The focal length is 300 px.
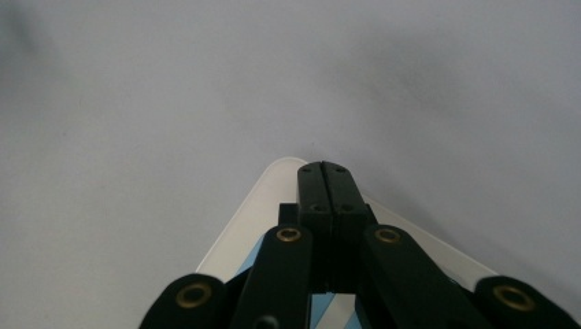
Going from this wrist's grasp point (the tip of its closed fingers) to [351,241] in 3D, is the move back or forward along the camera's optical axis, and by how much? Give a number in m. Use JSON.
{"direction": "back", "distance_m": 0.035}

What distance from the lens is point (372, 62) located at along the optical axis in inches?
6.42

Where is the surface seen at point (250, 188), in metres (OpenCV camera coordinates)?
(-0.021, 0.012, 0.154)

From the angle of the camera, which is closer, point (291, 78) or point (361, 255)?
point (361, 255)

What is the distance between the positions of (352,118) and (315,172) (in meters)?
0.067

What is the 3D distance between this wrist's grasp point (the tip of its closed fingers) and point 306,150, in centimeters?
4.4

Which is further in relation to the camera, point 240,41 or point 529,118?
point 240,41

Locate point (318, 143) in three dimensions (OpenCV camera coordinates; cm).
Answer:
(1.5, -1.1, 15.4)

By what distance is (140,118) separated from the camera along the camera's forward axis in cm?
18.3

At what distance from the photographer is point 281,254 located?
65 mm

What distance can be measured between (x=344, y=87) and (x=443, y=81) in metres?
0.050

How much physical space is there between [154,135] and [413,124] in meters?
0.145

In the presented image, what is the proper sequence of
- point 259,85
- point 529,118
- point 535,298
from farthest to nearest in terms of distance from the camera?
1. point 259,85
2. point 529,118
3. point 535,298

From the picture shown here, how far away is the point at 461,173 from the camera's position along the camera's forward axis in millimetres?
135

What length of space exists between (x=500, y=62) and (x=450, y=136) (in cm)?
4.9

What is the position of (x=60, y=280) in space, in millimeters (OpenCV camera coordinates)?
(-123, 63, 159)

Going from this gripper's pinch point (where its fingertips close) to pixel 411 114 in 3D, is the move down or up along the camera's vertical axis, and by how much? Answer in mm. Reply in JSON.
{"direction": "up", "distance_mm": 32}

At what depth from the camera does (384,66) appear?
6.34 inches

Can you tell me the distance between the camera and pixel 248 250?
114 millimetres

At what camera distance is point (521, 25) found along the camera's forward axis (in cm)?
15.2

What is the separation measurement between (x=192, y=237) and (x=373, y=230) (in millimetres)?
108

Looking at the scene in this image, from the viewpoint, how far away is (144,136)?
0.178 metres

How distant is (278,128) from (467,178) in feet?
0.310

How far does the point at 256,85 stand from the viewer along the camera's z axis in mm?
173

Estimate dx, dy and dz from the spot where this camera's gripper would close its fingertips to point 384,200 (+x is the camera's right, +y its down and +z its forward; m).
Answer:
(0.035, 0.010, 0.026)

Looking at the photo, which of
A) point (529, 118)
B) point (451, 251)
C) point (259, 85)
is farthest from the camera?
point (259, 85)

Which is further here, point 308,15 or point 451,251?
point 308,15
